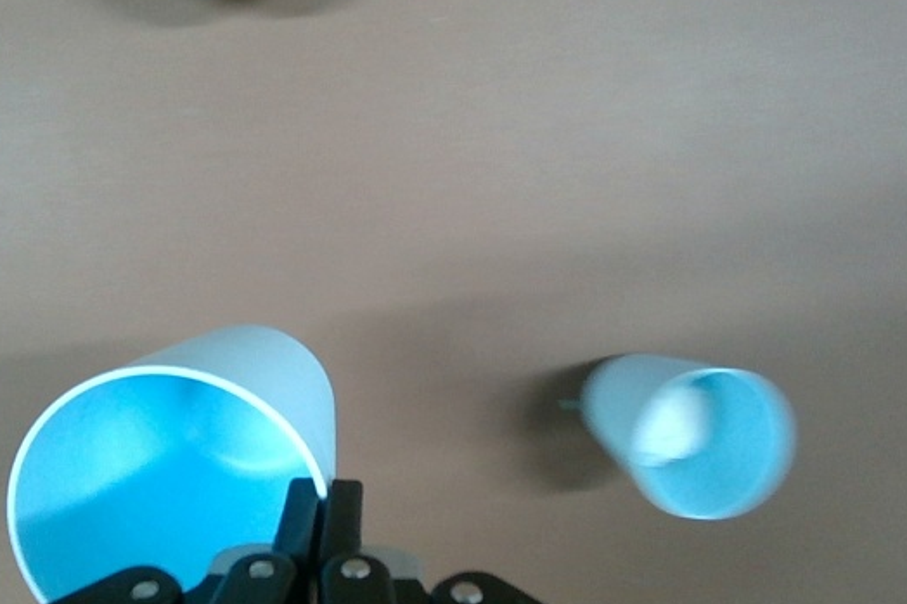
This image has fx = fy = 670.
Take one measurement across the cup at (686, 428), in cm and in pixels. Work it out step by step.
Real size ≈ 7.7 cm
Edges: (670, 512), (699, 362)
Apparent size = √((699 - 670)² + (512 - 362)²) = 153 px
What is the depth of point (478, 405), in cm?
39.2
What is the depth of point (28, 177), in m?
0.351
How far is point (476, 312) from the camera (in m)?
0.385
